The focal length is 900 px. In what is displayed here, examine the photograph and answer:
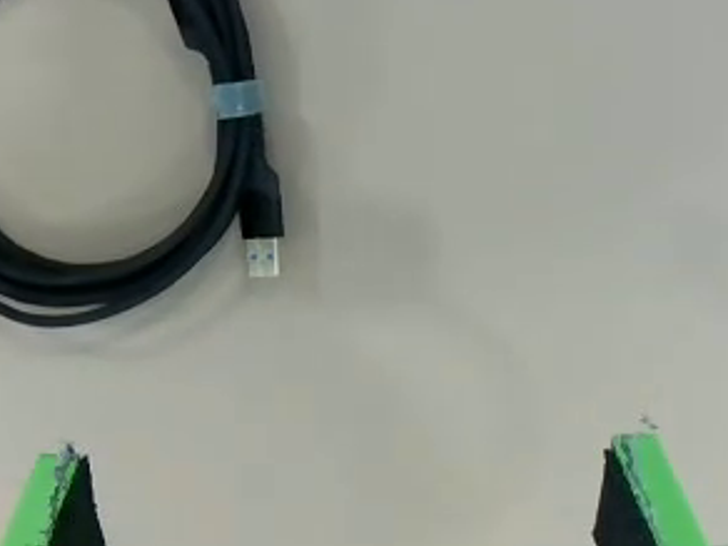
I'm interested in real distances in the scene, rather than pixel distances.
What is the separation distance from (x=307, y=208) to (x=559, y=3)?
4.16 inches

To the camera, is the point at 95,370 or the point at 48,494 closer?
the point at 48,494

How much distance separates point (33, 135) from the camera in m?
0.31

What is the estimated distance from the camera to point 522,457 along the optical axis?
30.1 cm

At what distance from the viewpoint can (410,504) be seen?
309 mm

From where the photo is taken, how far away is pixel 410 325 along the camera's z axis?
0.30 m

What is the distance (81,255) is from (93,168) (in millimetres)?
32

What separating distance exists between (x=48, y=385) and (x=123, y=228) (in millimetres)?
68

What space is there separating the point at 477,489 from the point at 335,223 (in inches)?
4.09

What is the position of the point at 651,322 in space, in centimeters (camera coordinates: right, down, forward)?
(9.5, 1.7, 28.7)

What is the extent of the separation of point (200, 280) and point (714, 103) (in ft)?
0.59

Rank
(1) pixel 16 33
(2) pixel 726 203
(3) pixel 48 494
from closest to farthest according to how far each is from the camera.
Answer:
1. (3) pixel 48 494
2. (2) pixel 726 203
3. (1) pixel 16 33

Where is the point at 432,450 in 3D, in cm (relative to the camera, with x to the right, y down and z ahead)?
(2.3, 6.1, 30.5)

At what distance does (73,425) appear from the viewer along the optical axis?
32.2 centimetres

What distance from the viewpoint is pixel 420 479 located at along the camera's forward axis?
307mm

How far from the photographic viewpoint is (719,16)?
268mm

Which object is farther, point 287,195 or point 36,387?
point 36,387

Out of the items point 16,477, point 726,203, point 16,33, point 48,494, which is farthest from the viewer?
point 16,477

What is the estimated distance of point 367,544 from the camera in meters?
0.31

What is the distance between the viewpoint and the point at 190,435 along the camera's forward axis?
1.037 feet

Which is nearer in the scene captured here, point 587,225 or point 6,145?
point 587,225

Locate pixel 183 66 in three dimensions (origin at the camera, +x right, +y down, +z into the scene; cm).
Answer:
(-6.1, -7.0, 29.5)

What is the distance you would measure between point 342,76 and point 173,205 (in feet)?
0.24
